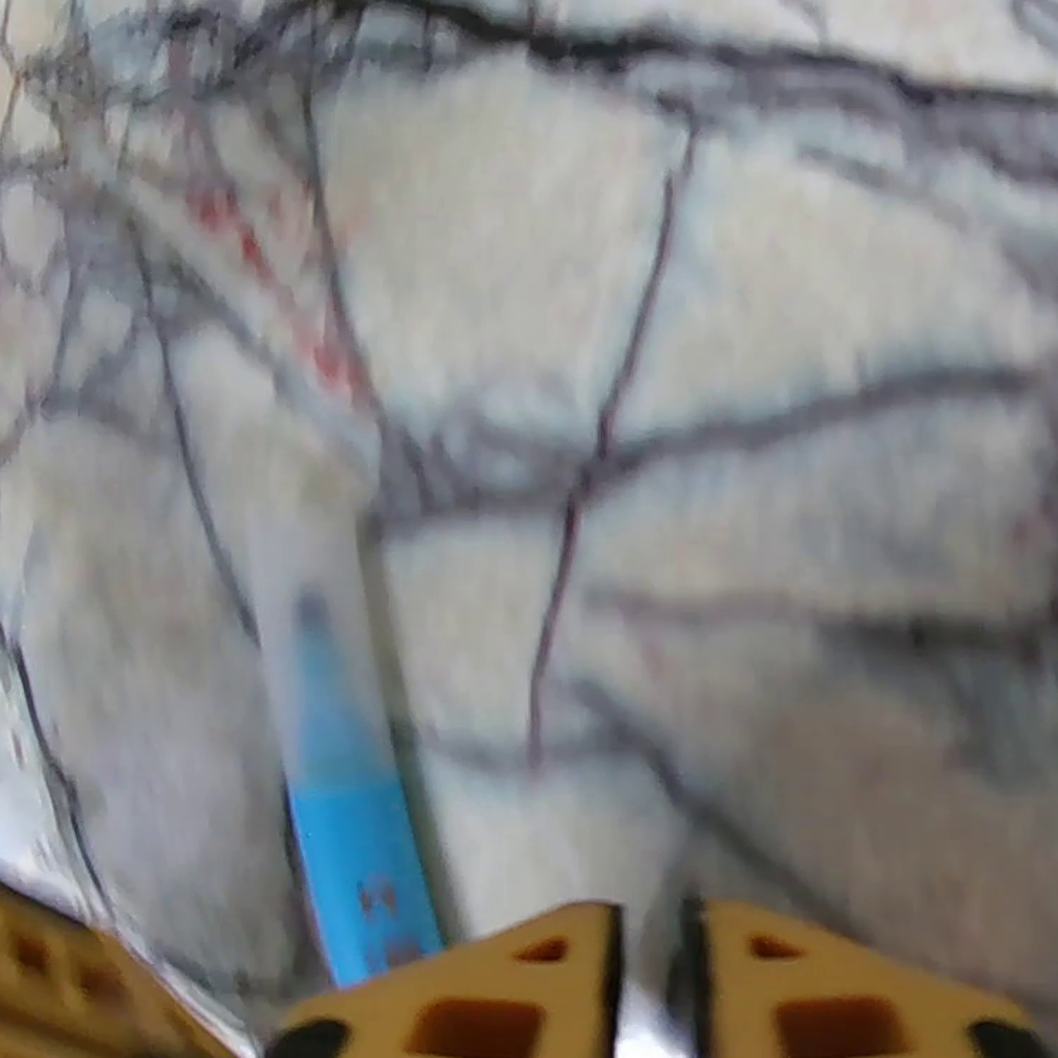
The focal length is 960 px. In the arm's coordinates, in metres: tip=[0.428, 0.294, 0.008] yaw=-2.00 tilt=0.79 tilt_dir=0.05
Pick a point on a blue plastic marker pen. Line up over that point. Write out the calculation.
Blue plastic marker pen: pixel (352, 827)
Spot straight below the gripper: (713, 849)
Offset right in the picture ≈ -0.045 m
Offset up in the picture ≈ -0.002 m
Picture right, in the arm's axes = (cos(yaw), sin(yaw)) = (cos(-2.00), sin(-2.00)) = (-0.416, -0.909)
Picture up, in the arm's axes = (-sin(yaw), cos(yaw)) = (0.909, -0.416)
Move = offset right × picture right + offset up × picture up = -0.045 × (-0.416, -0.909) + (-0.002) × (0.909, -0.416) = (0.017, 0.042) m
Goal = tip + move = (0.428, 0.294) + (0.017, 0.042) = (0.445, 0.336) m
Distance to move = √(0.017² + 0.042²) = 0.045 m
Lined up to begin with (within 0.02 m)? 0.045 ≥ 0.02, so no
